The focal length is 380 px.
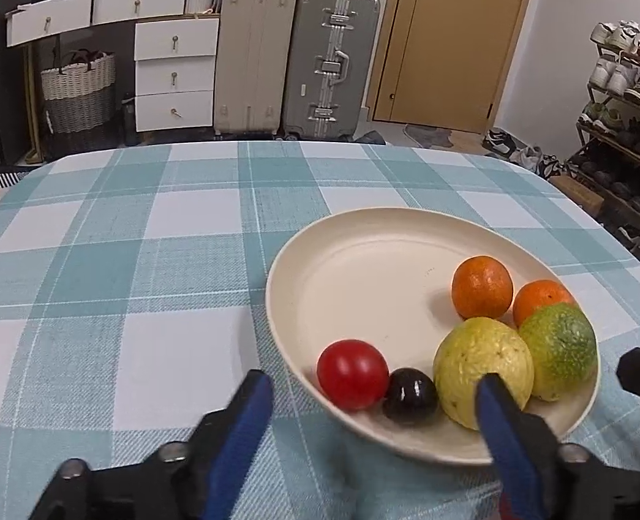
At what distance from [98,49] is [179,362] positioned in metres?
1.858

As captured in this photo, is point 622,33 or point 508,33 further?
point 508,33

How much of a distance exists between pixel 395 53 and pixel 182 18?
48.37 inches

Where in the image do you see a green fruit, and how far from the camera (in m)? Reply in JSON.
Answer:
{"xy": [559, 351], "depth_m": 0.148}

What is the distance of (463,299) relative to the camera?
20.6 centimetres

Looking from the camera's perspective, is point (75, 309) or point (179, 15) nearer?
point (75, 309)

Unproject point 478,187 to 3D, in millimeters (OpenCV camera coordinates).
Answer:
(180, -85, 402)

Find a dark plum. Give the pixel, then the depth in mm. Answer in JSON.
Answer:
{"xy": [410, 395], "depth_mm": 149}

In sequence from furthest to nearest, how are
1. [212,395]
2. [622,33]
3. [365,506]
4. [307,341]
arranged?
[622,33]
[307,341]
[212,395]
[365,506]

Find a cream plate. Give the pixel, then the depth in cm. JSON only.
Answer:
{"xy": [372, 256], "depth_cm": 25.5}

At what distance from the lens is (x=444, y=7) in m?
1.741

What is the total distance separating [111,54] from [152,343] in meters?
1.625

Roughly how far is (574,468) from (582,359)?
0.379 feet

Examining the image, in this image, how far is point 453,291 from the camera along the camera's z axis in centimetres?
21.4

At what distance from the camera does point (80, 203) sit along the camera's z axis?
29.0 centimetres

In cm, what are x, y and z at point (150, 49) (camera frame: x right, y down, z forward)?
(-70.1, -83.0, 121.9)

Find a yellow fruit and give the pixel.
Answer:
(482, 370)

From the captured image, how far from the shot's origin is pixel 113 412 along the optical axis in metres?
0.150

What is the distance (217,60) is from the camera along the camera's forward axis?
52.53 inches

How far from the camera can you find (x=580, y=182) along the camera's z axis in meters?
1.403

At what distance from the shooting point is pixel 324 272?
0.770ft

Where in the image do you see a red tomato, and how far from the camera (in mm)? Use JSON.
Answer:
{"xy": [352, 374], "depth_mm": 150}
